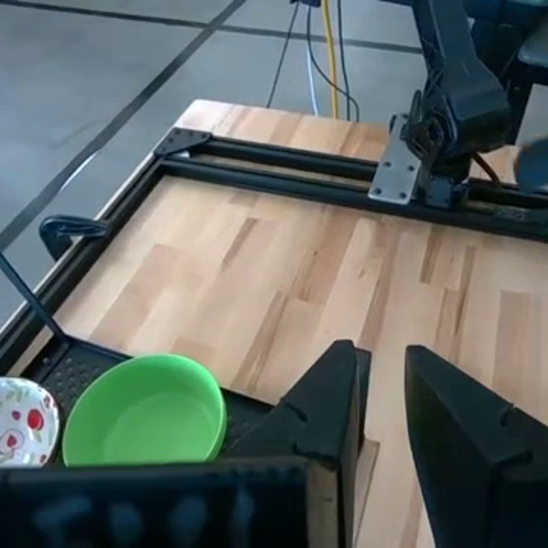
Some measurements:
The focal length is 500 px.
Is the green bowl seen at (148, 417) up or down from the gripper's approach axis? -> down
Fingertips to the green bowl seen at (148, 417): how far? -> approx 37.5 cm
